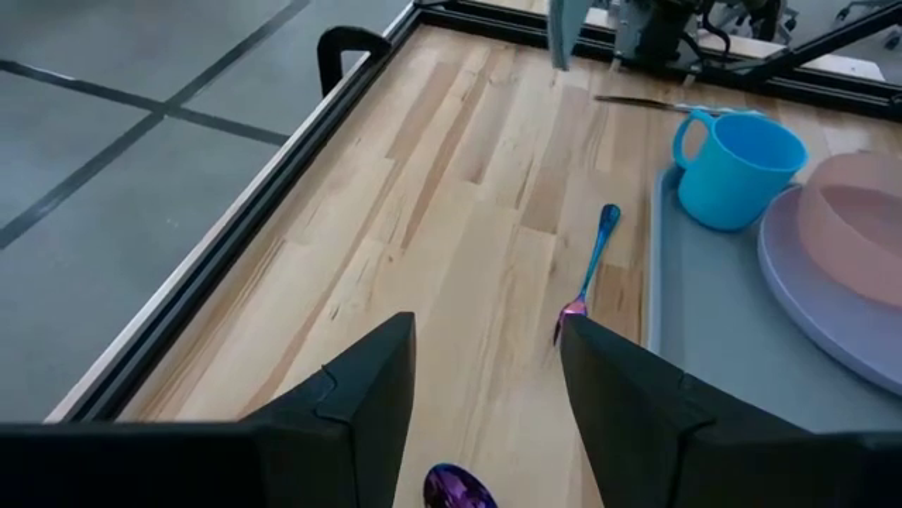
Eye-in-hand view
<question>Which half of the photo should I crop off to keep the blue cup, left or right? Answer in JSON.</question>
<answer>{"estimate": "left"}</answer>
<question>Is the blue cup closest to the right or left edge of the photo? Answer in JSON.</question>
<answer>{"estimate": "right"}</answer>
